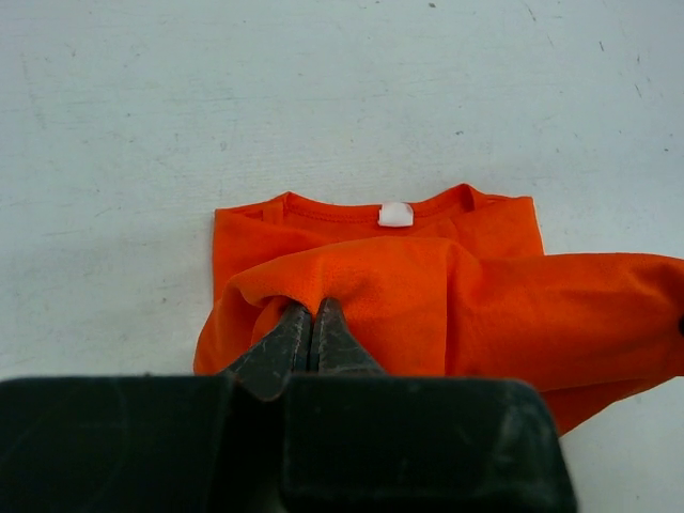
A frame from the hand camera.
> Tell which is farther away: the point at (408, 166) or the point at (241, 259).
The point at (408, 166)
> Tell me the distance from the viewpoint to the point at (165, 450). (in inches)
1.2 in
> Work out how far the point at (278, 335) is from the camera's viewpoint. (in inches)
4.2 in
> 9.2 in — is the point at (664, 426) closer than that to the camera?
No
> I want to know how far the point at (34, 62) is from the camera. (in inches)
11.6 in
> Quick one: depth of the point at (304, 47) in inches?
13.7 in
